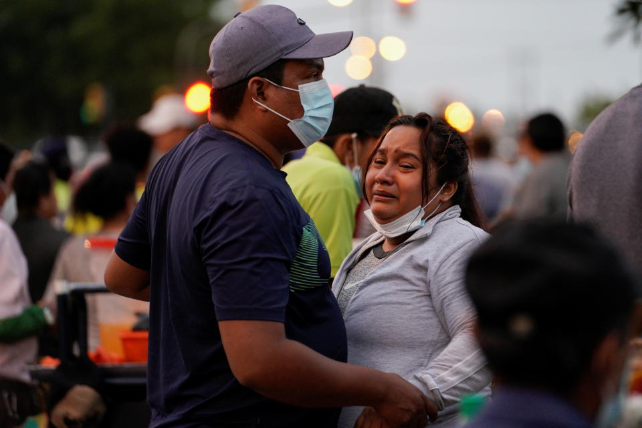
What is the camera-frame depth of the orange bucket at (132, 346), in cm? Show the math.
Edge pixels: (134, 330), (134, 362)
Physical size across the line of sight ≈ 15.9 cm
Size in pixels = 362 - 330 = 32 px
Focal length ≈ 1790 px
Depth = focal length · physical size / size in pixels = 1790 · 15.9 / 32 = 889.4 cm
